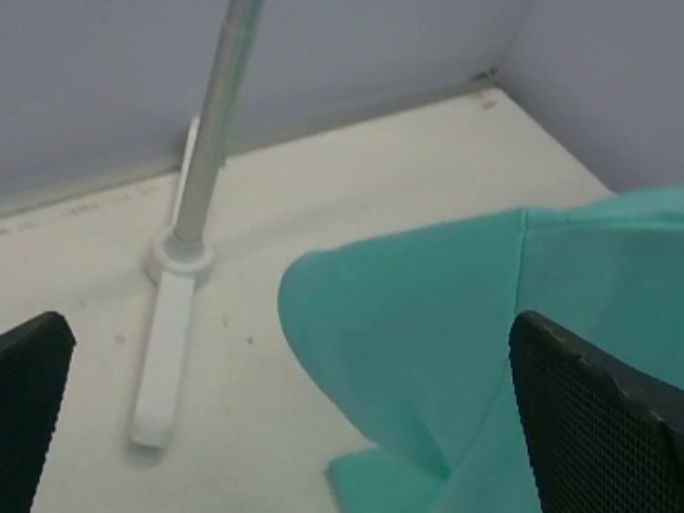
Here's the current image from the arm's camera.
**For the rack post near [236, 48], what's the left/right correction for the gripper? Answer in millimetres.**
left by 47 millimetres

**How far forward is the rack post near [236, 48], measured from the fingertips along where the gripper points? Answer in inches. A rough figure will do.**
approximately 14 inches

